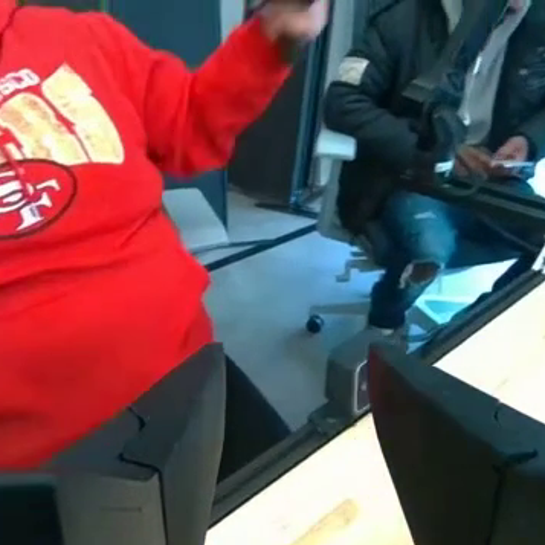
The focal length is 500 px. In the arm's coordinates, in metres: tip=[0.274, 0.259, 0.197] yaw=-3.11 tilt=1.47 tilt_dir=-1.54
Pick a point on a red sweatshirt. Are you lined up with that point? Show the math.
Red sweatshirt: at (20, 229)
Going straight down, the gripper lands: below the picture
Offset right in the picture ≈ -0.207 m
Offset up in the picture ≈ 0.292 m
Picture right, in the arm's axes = (cos(yaw), sin(yaw)) = (cos(-3.11), sin(-3.11)) = (-1.000, -0.032)
Picture up, in the arm's axes = (-sin(yaw), cos(yaw)) = (0.032, -1.000)
Move = offset right × picture right + offset up × picture up = -0.207 × (-1.000, -0.032) + 0.292 × (0.032, -1.000) = (0.216, -0.285) m
Goal = tip + move = (0.274, 0.259) + (0.216, -0.285) = (0.490, -0.026) m
Length of the move = √(0.216² + (-0.285)²) = 0.358 m
Lined up (within 0.02 m)? 0.358 ≥ 0.02, so no
